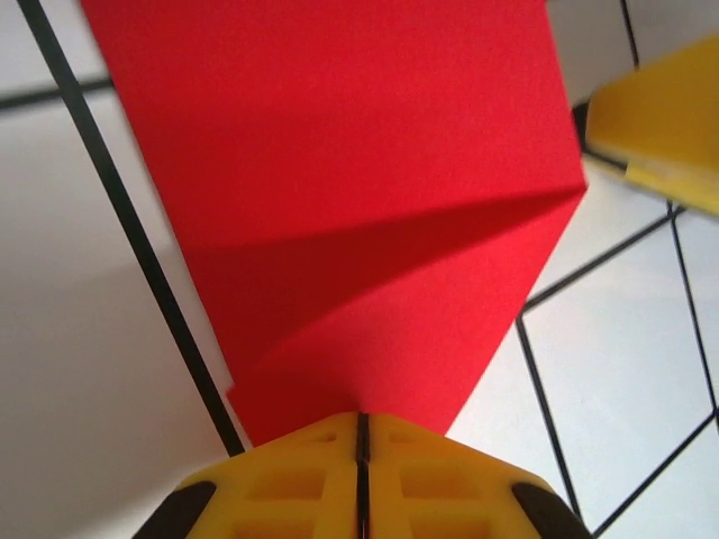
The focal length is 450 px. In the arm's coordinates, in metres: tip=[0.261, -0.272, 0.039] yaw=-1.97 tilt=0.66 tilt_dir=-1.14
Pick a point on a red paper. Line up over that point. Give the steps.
Red paper: at (363, 163)
Where the gripper would land: (320, 405)
Gap right in the image ≈ 0.013 m
Gap up in the image ≈ 0.065 m
Image right, in the arm's axes = (cos(yaw), sin(yaw)) = (cos(-1.97), sin(-1.97)) = (-0.389, -0.921)
Image up, in the arm's axes = (-sin(yaw), cos(yaw)) = (0.921, -0.389)
Move = gap right · image right + gap up · image up = 0.013 · (-0.389, -0.921) + 0.065 · (0.921, -0.389) = (0.055, -0.037) m
Target = tip + move = (0.261, -0.272) + (0.055, -0.037) = (0.316, -0.309) m
Distance to move = √(0.055² + (-0.037)²) = 0.066 m
Lined up before the move (within 0.02 m)? 0.066 ≥ 0.02, so no
